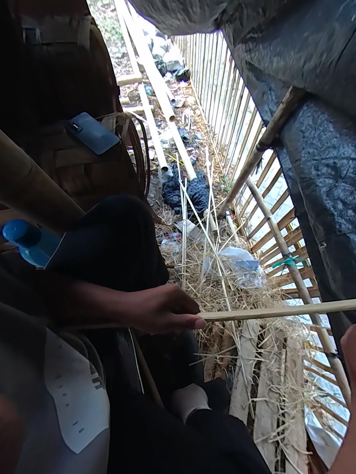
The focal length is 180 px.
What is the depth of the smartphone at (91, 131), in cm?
46.9
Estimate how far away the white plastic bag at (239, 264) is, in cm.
113.7
